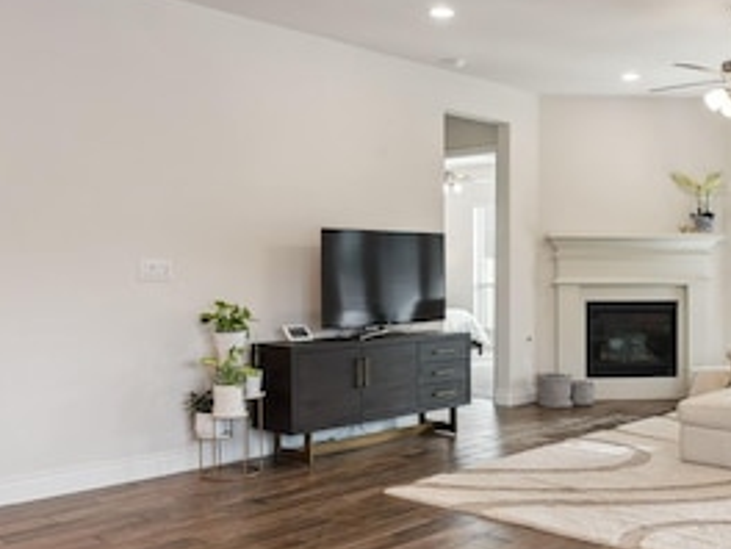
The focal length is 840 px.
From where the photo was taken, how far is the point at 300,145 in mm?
6267

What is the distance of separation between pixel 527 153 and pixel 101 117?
13.6 feet

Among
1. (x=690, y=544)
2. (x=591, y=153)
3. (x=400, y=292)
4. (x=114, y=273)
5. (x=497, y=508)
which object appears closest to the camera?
(x=690, y=544)

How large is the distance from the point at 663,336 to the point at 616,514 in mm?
4147

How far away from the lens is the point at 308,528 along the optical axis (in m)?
4.32

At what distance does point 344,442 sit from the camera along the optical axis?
6153 mm

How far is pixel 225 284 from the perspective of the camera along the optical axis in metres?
5.86

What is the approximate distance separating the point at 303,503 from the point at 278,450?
1252 mm

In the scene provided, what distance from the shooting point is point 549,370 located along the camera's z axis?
26.3ft

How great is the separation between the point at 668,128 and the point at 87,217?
549 centimetres

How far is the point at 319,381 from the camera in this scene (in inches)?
224

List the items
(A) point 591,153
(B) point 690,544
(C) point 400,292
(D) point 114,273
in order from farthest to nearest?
(A) point 591,153, (C) point 400,292, (D) point 114,273, (B) point 690,544

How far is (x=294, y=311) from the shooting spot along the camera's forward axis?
622cm

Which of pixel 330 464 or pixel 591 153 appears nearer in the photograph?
pixel 330 464

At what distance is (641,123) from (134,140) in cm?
493

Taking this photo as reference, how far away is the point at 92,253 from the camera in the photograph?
17.4 feet

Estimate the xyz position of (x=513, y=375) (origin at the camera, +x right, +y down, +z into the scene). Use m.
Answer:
(1.43, 0.96, 7.89)

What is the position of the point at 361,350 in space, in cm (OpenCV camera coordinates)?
(1, 52, 588)

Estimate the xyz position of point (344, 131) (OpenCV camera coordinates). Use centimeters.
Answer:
(-12, -109, 653)

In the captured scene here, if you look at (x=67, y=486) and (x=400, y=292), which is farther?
(x=400, y=292)

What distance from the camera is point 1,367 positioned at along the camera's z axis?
4988mm

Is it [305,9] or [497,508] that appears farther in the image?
[305,9]

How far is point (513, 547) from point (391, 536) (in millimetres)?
604
